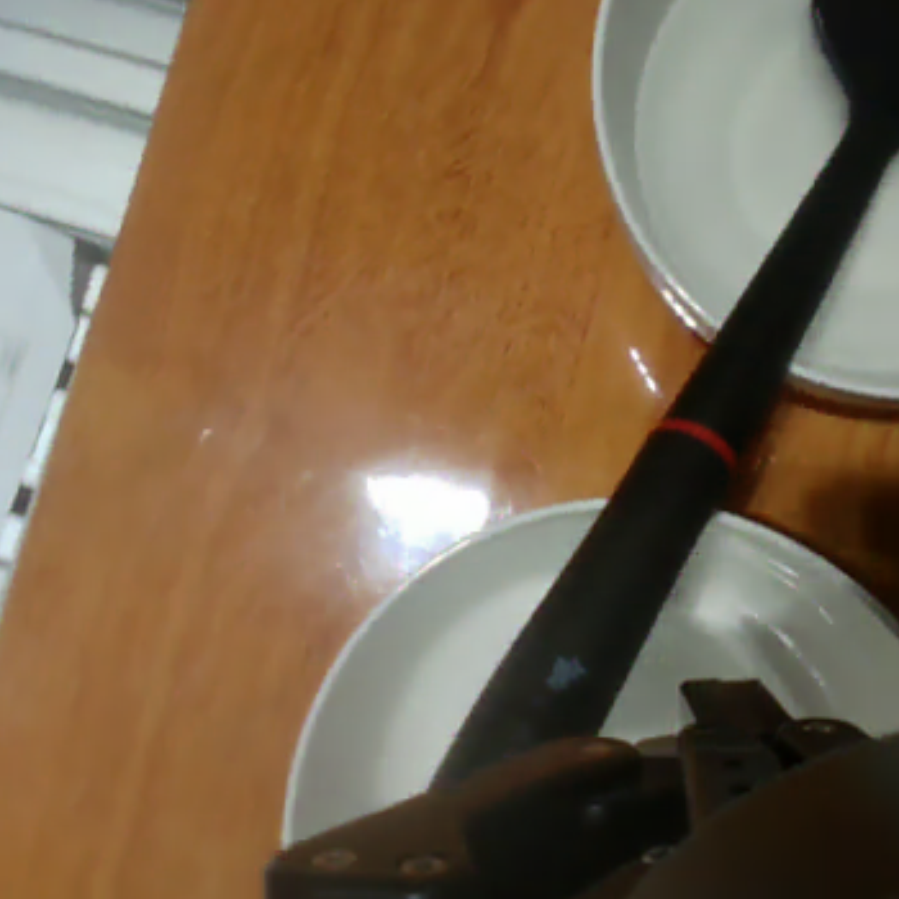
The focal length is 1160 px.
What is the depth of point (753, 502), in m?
0.383
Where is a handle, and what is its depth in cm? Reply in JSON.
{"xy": [674, 504], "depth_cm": 26.2}
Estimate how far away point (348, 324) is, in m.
0.399
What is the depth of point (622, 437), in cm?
38.8
